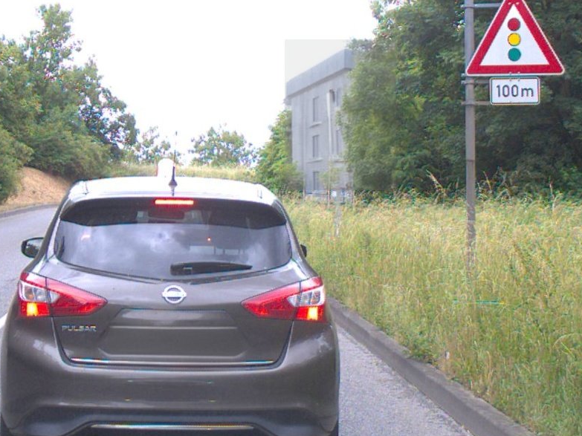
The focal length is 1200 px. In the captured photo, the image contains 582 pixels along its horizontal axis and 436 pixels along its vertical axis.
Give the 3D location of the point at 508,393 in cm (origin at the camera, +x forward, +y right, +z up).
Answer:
(776, 137, -106)

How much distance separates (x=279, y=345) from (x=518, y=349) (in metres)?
2.79

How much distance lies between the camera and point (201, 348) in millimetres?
5827

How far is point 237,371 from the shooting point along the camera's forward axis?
5.78 metres

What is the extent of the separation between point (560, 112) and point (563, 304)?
24463mm

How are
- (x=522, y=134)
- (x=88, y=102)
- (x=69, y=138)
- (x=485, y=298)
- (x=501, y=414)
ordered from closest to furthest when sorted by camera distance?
(x=501, y=414)
(x=485, y=298)
(x=522, y=134)
(x=69, y=138)
(x=88, y=102)

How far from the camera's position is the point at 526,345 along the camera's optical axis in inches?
318

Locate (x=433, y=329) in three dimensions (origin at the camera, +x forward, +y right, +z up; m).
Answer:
(9.98, 1.16, -0.87)

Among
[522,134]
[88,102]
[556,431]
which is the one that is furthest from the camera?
[88,102]

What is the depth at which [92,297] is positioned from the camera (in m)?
5.82

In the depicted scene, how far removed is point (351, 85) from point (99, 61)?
57.0 m

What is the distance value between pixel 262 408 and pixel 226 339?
358 millimetres

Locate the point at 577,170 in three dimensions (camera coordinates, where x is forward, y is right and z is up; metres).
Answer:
(32.50, 7.57, 1.22)

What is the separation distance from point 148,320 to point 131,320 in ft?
0.30

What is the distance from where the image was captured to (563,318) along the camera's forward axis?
7676mm

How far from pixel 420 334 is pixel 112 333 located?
466 centimetres

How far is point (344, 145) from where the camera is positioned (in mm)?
22331

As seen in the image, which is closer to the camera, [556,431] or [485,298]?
[556,431]

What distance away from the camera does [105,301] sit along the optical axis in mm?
5793

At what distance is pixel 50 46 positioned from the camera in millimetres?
78597

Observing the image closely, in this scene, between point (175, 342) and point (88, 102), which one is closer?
point (175, 342)

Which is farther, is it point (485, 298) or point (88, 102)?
point (88, 102)

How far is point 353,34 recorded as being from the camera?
48185 millimetres
